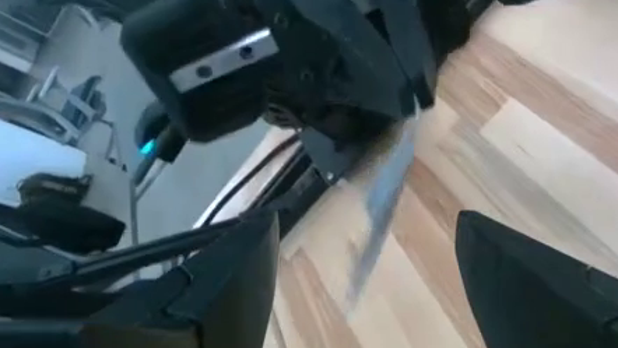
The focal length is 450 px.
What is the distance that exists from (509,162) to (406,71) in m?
0.293

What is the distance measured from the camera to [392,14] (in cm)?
14.4

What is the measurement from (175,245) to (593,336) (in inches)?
20.04

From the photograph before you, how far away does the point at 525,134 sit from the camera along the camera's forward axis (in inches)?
15.23

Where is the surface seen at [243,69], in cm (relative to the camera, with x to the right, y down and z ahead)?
(-2.7, -4.3, 18.5)

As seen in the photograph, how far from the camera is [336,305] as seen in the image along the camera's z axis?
475 millimetres

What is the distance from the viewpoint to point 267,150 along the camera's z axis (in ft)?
2.191

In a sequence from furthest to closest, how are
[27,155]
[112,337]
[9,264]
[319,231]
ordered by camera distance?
[27,155]
[9,264]
[319,231]
[112,337]

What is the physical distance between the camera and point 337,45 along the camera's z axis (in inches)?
5.47

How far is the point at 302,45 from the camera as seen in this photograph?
0.146 m

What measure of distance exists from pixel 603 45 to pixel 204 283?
41.2cm

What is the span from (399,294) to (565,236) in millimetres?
155

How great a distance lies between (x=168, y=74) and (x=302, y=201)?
15.08 inches

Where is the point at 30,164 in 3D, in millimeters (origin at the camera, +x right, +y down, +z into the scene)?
(-2235, -84, 3693)

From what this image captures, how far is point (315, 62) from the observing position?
0.145 m

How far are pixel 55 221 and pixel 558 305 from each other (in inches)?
62.02

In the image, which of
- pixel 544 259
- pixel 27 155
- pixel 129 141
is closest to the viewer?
pixel 544 259

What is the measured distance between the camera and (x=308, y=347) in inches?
18.97

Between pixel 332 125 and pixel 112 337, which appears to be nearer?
pixel 112 337

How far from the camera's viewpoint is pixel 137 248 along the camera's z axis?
0.523 metres

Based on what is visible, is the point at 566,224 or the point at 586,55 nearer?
the point at 566,224

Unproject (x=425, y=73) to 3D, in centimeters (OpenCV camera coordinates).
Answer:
(3.6, -3.1, 13.6)

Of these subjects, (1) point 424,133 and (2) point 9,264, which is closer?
(1) point 424,133
